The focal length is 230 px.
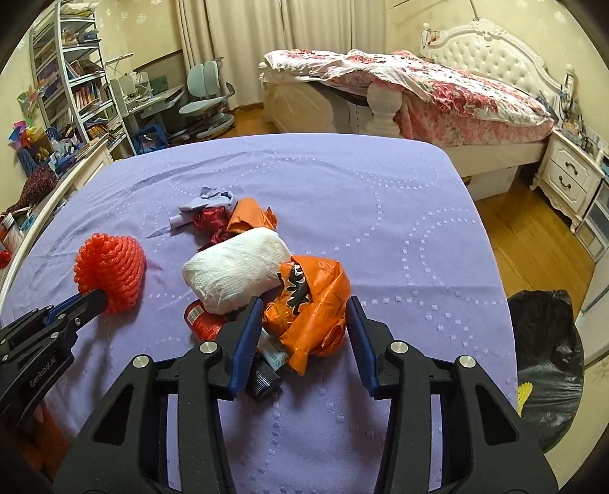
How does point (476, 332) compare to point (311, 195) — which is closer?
point (476, 332)

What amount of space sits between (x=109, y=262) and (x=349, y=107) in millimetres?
853

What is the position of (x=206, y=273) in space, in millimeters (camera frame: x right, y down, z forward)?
(-53, 15, 117)

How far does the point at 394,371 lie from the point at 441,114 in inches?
30.85

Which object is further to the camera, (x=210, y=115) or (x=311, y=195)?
(x=210, y=115)

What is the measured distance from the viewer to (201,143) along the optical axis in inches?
14.71

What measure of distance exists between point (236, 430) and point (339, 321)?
0.286ft

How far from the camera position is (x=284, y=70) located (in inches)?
40.11

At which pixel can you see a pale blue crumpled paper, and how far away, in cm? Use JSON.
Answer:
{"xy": [206, 202], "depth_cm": 20.6}

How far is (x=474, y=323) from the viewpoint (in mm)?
121

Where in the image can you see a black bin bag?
[548,357]

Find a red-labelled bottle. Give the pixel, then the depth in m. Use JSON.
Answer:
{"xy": [204, 317], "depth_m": 0.124}

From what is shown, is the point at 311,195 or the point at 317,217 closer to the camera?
the point at 317,217

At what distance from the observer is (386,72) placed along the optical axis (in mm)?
413

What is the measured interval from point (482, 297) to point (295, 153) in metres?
0.27

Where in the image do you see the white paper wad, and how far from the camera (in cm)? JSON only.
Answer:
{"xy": [236, 272], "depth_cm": 12.3}

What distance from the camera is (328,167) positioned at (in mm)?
259

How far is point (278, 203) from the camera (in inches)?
8.77

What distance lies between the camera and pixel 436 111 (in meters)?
0.55

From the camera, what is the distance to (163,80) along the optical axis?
1.79m

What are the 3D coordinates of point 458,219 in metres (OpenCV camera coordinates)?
(0.142, -0.024, 0.185)

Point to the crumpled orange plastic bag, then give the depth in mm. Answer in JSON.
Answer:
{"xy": [310, 304], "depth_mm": 110}
